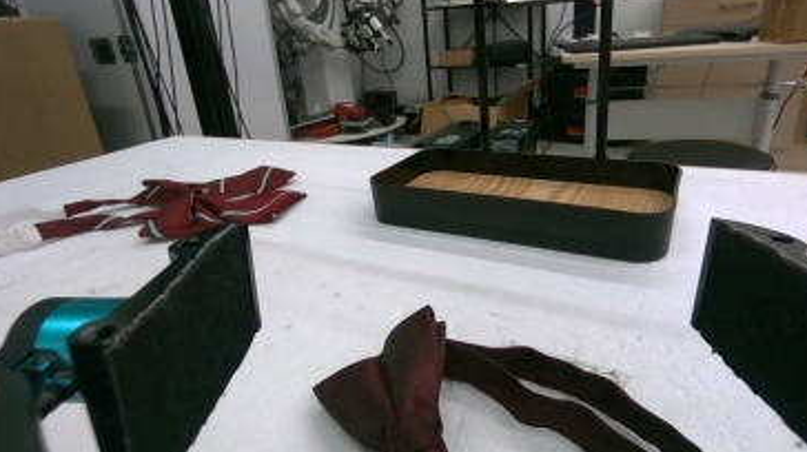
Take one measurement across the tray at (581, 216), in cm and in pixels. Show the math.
Physical size ≈ 18.6 cm
Opposite edges: (372, 193), (673, 213)
Size in pixels = √((673 − 372)² + (213 − 193)²) = 302 px
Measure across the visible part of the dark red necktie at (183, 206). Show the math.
Physical size ≈ 20.5 cm
Opposite edges: (36, 224), (302, 193)
Size in pixels = √((302 − 36)² + (224 − 193)²) = 268 px
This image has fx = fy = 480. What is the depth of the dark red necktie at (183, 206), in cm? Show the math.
Depth = focal length × physical size ÷ size in pixels = 480 × 20.5 ÷ 268 = 36.7 cm
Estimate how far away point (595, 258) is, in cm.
27.3
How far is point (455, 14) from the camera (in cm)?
324.1
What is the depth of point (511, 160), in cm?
38.3
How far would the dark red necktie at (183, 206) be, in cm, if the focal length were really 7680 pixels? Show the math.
Depth = focal length × physical size ÷ size in pixels = 7680 × 20.5 ÷ 268 = 587.5 cm
